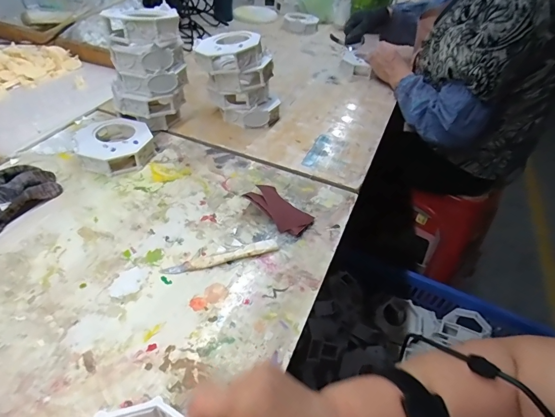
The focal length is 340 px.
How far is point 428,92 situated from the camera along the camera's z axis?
0.750 meters

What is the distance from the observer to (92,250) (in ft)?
1.433

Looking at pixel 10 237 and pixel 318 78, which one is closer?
pixel 10 237

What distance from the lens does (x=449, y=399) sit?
0.925ft

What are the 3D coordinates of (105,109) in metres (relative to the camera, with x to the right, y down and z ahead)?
(-0.343, -0.197, 0.688)

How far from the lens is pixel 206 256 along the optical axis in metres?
0.439

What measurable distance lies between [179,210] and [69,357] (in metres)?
0.227

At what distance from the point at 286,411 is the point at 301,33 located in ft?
3.748

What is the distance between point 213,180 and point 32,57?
560mm

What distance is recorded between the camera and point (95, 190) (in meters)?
0.520

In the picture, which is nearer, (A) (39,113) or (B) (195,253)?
(B) (195,253)

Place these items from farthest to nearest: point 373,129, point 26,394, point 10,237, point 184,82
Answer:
point 373,129
point 184,82
point 10,237
point 26,394

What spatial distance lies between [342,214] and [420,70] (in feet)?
1.642

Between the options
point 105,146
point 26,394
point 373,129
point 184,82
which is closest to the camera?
point 26,394

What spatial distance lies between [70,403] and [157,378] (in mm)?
75

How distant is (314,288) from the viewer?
422 mm

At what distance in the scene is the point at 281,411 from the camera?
0.791ft

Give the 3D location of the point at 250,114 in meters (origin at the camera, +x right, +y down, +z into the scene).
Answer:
(-0.052, -0.179, 0.655)

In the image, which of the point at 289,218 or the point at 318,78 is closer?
the point at 289,218

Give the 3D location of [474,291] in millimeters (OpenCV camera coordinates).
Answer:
(975, 413, 1710)

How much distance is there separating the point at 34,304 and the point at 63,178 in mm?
227

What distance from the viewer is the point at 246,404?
23.6 centimetres

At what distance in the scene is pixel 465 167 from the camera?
2.817 feet
